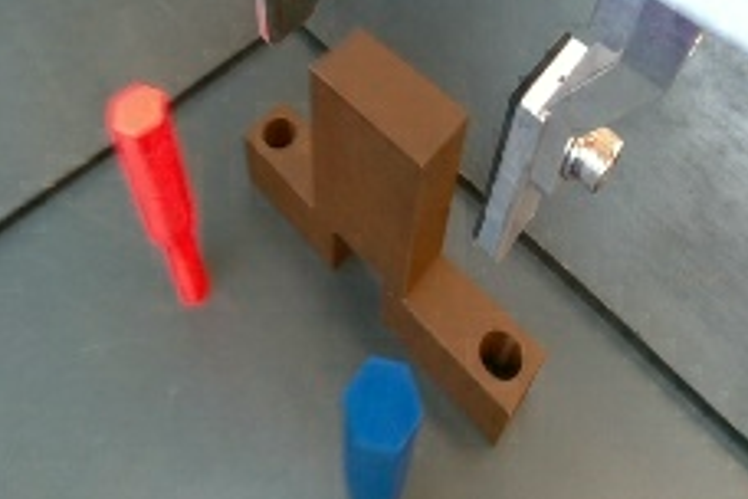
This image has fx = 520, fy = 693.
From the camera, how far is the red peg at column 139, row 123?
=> ~19.7 cm
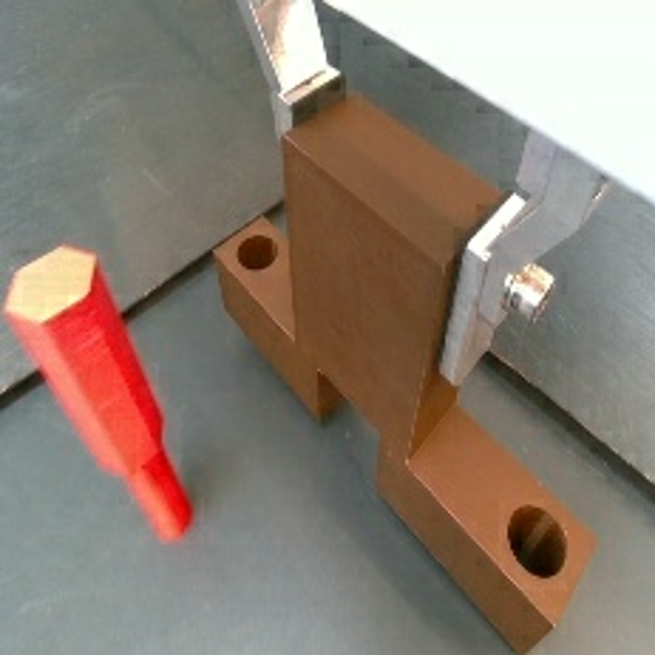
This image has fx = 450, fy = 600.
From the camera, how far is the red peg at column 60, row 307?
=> ~10.9 cm
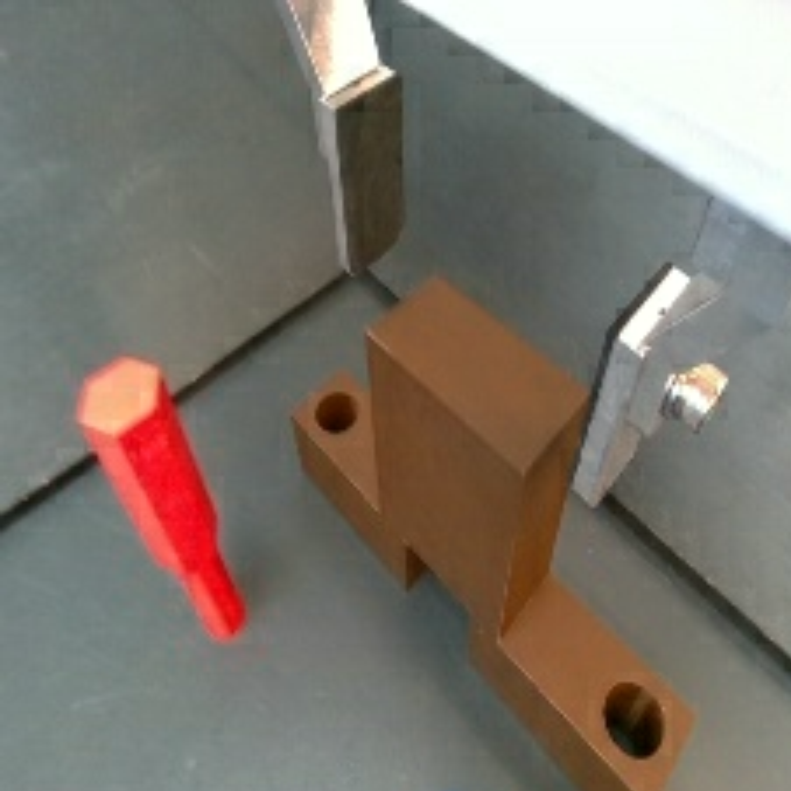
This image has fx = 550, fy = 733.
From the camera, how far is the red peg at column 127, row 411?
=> ~14.8 cm
